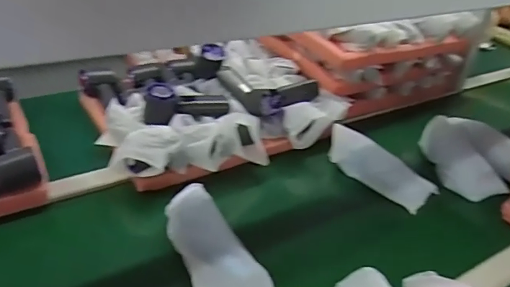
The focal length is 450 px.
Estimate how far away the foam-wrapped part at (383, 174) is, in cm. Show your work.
Endpoints: (331, 137), (425, 202)
True size ≈ 20.6 cm
Size in pixels = √((425 - 331)² + (202 - 137)²) = 114 px
Distance = focal length × true size / size in pixels = 450 × 20.6 / 114 = 81.3 cm
